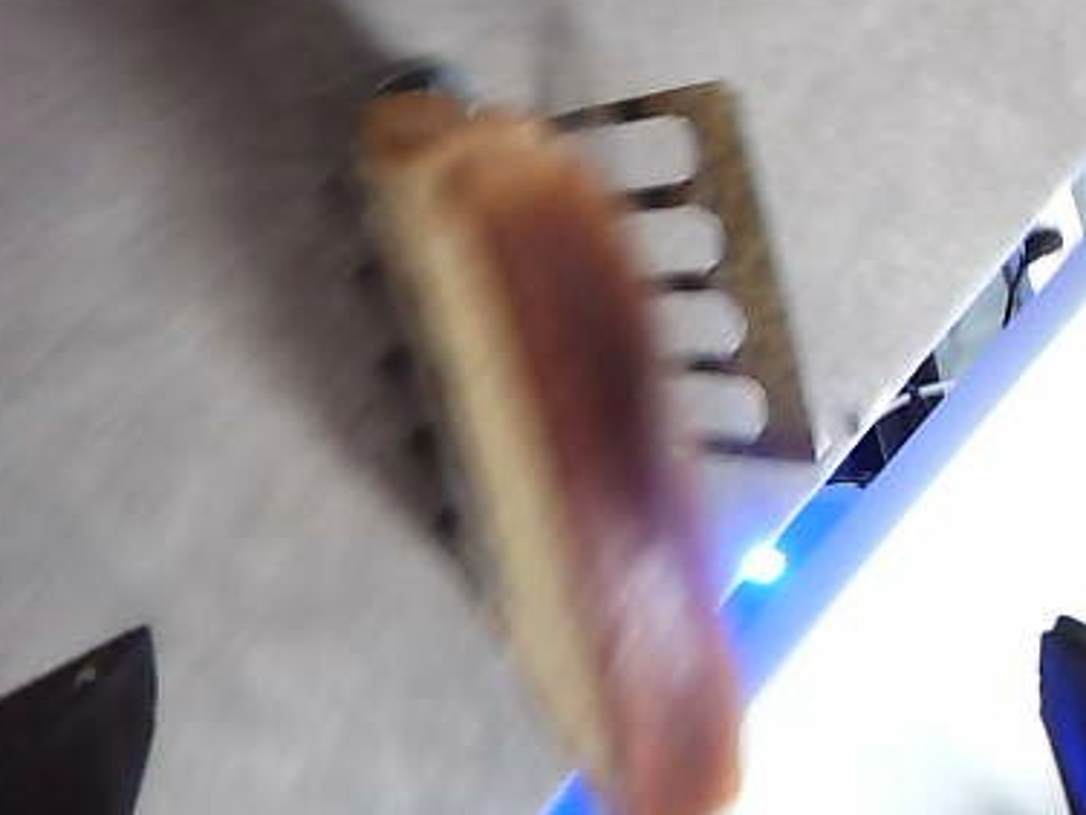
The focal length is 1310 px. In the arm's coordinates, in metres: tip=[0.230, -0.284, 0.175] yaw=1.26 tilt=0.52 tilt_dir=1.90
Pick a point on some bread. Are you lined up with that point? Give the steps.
Bread: at (553, 486)
Where the gripper would land: (276, 505)
Offset right in the image: about 0.018 m
Offset up in the image: about 0.014 m
Image right, in the arm's axes = (cos(yaw), sin(yaw)) = (cos(1.26), sin(1.26)) = (0.306, 0.952)
Image up, in the arm's axes = (-sin(yaw), cos(yaw)) = (-0.952, 0.306)
Move = offset right * image right + offset up * image up = 0.018 * (0.306, 0.952) + 0.014 * (-0.952, 0.306) = (-0.008, 0.021) m
New position = tip + move = (0.230, -0.284) + (-0.008, 0.021) = (0.222, -0.263) m
Length of the move = sqrt((-0.008)^2 + 0.021^2) = 0.022 m
Lined up (within 0.02 m)? 0.022 >= 0.02, so no
